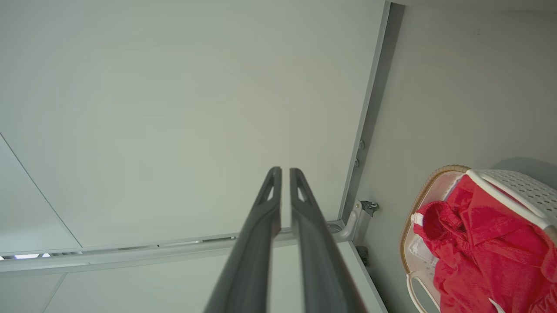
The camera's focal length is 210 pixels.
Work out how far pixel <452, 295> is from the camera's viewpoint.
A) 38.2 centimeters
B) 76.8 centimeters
A
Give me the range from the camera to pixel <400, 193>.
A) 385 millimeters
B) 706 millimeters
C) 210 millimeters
B
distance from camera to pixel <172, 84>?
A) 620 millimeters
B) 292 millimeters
A
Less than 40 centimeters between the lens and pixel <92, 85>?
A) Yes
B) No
B
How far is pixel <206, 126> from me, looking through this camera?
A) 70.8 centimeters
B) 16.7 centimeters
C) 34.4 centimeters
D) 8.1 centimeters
A
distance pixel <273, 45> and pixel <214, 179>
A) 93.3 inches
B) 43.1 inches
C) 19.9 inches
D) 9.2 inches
C
